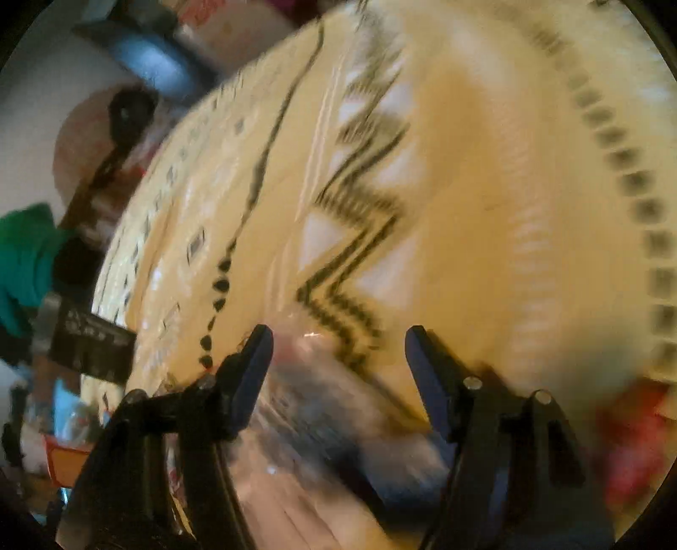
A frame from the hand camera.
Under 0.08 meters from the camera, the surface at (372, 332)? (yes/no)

No

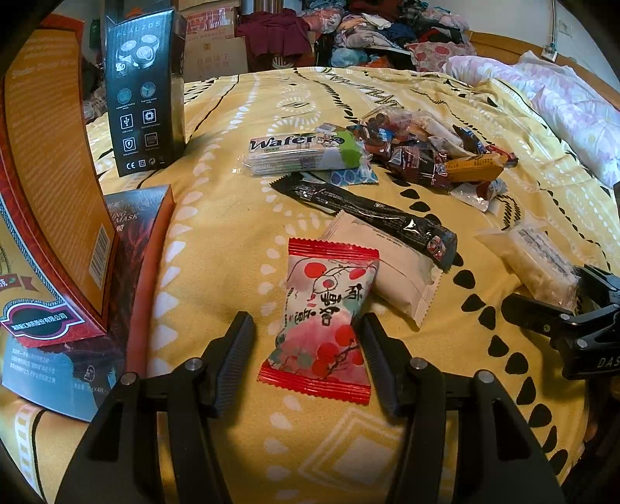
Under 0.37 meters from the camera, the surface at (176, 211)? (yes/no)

Yes

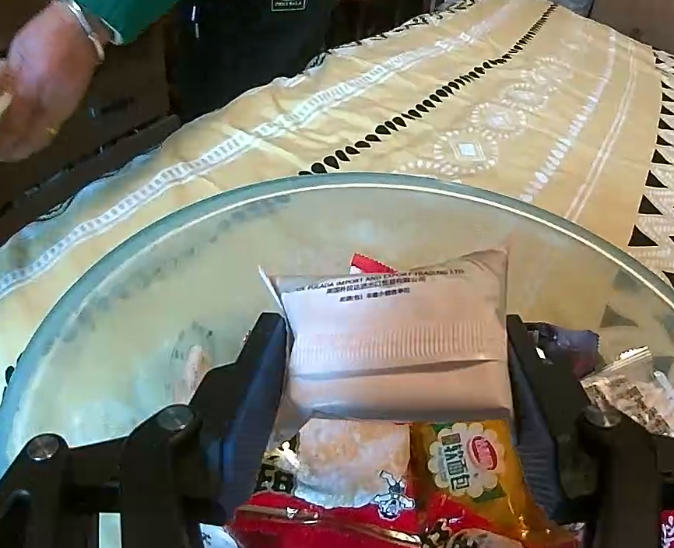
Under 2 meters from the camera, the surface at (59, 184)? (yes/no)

Yes

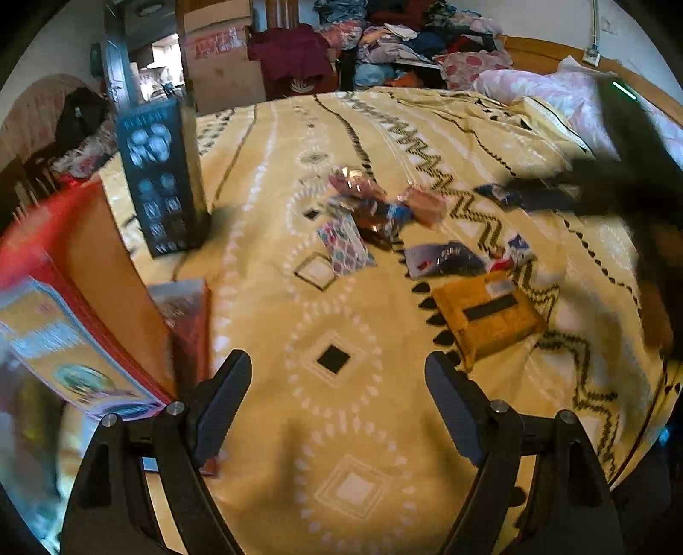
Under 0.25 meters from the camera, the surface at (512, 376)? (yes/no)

Yes

